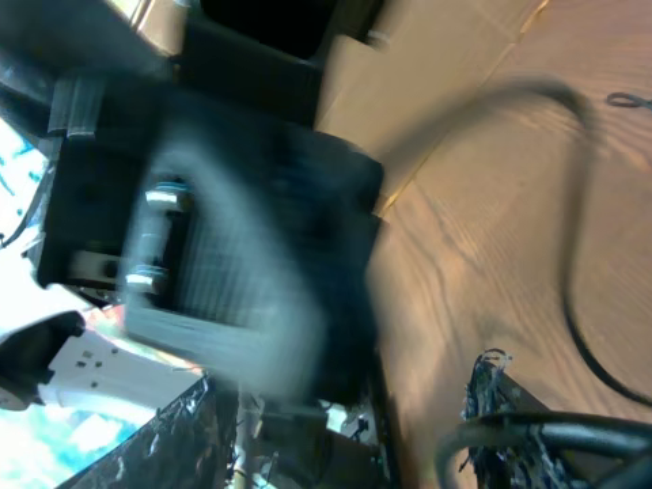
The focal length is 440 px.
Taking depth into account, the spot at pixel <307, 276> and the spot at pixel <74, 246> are 86 mm apart.
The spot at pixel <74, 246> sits 124 mm from the camera.
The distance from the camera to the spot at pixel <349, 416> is 572 mm.
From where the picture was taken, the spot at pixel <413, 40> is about 813 mm away.
